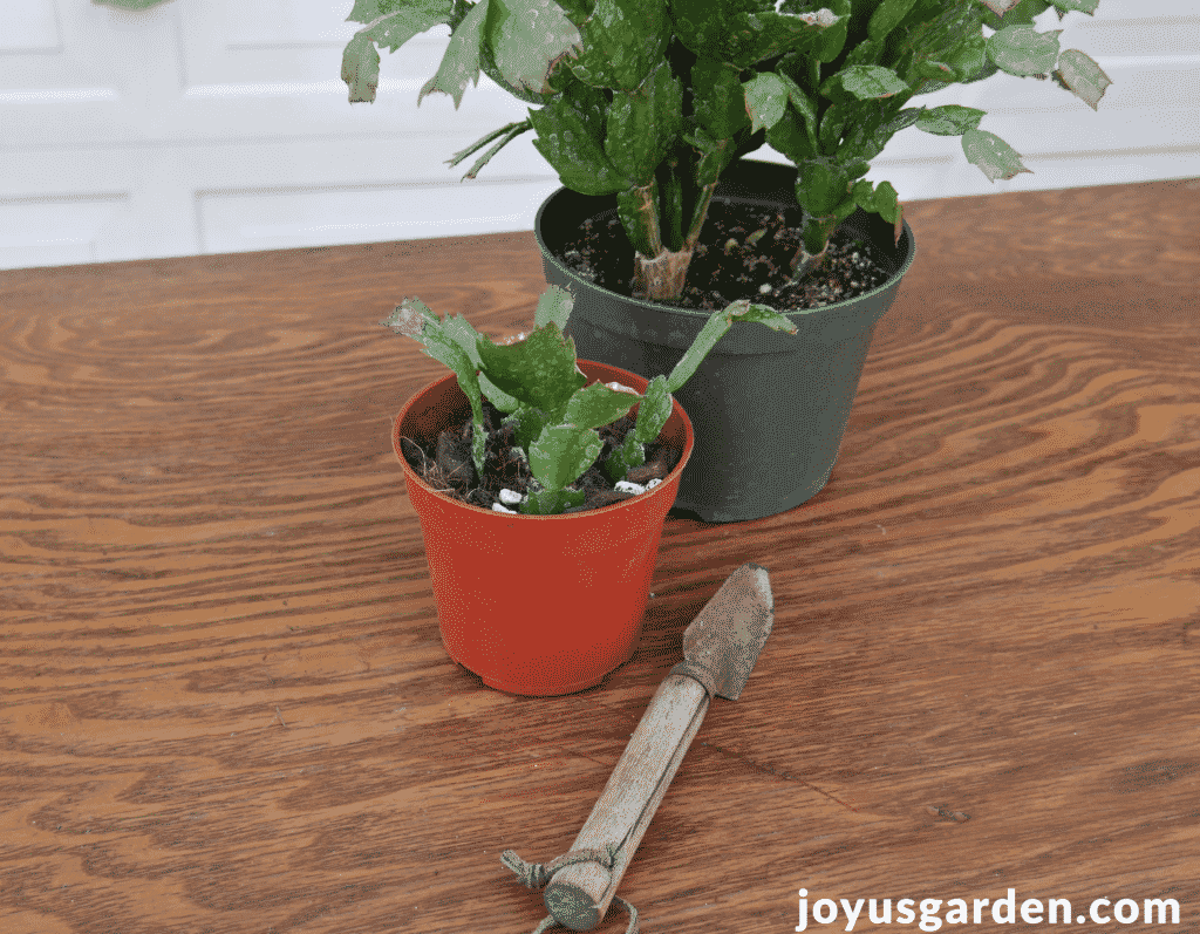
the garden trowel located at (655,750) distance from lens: 46.4 cm
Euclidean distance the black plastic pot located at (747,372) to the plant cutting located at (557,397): 9.5 cm
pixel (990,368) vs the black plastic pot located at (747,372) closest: The black plastic pot located at (747,372)
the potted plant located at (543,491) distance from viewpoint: 48.1 cm
